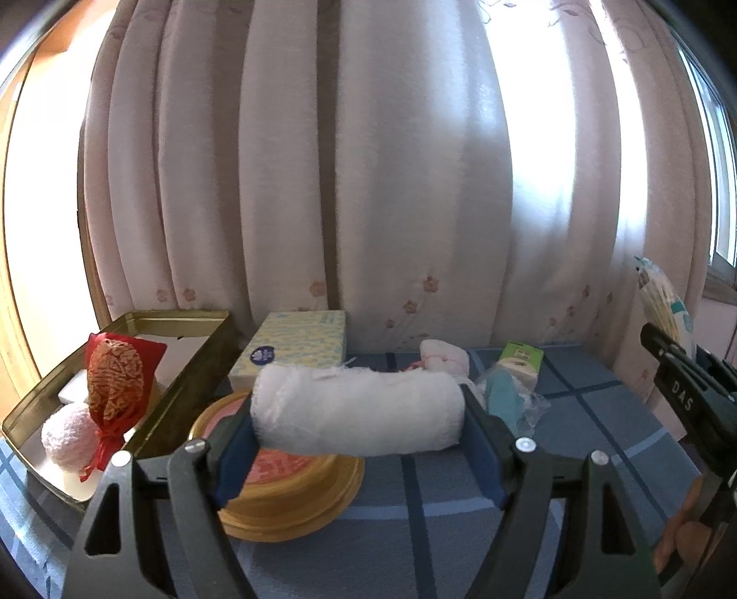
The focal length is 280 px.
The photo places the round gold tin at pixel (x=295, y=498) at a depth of 117 mm.
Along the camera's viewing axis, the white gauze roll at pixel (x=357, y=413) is 90 mm out.
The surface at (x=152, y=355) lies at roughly 181 mm from the camera.
